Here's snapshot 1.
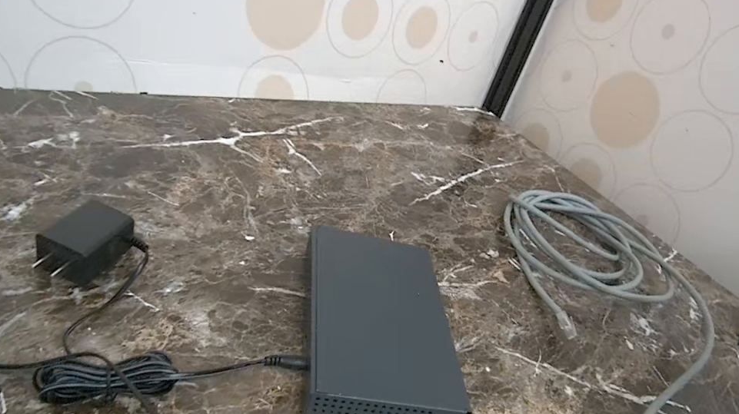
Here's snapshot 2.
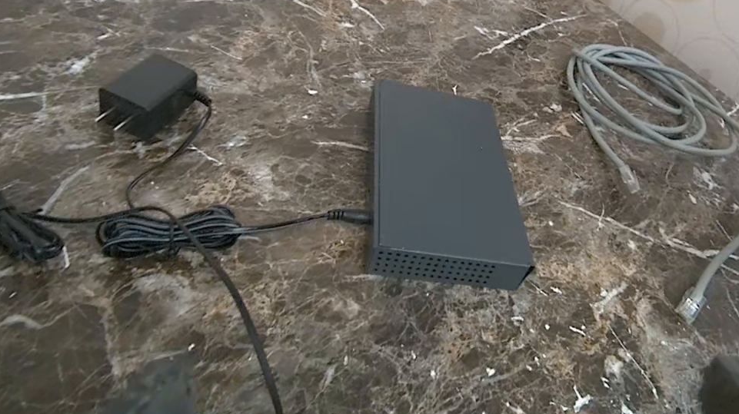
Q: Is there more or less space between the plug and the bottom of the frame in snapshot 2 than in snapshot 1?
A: More.
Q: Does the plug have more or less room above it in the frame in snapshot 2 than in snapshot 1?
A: Less.
